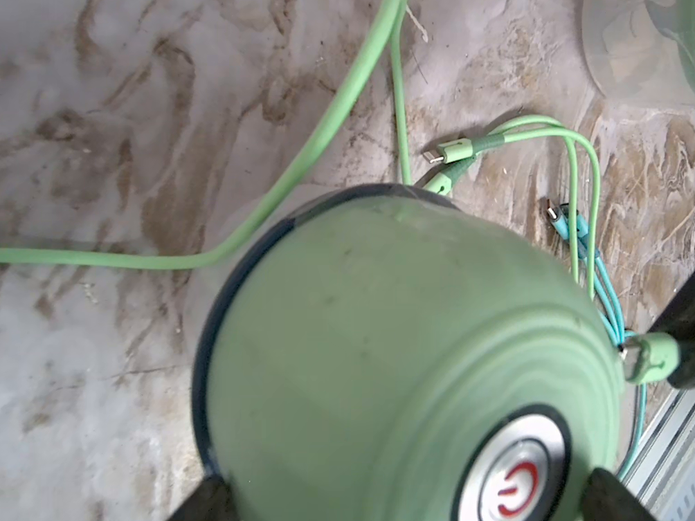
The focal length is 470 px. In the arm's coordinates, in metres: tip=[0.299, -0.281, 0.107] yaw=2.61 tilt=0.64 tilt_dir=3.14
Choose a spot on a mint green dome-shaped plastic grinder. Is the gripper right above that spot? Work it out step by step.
Mint green dome-shaped plastic grinder: at (405, 398)
Spot straight below the gripper: (409, 495)
Gap right in the picture ~ -0.012 m
Gap up in the picture ~ 0.031 m
Picture right, in the arm's axes = (cos(yaw), sin(yaw)) = (cos(2.61), sin(2.61)) = (-0.862, 0.507)
Picture up, in the arm's axes = (-sin(yaw), cos(yaw)) = (-0.507, -0.862)
Move = gap right * picture right + gap up * picture up = -0.012 * (-0.862, 0.507) + 0.031 * (-0.507, -0.862) = (-0.005, -0.033) m
Target = tip + move = (0.299, -0.281) + (-0.005, -0.033) = (0.294, -0.314) m
Distance to move = sqrt((-0.005)**2 + (-0.033)**2) = 0.033 m
Lined up (within 0.02 m)? 0.033 >= 0.02, so no
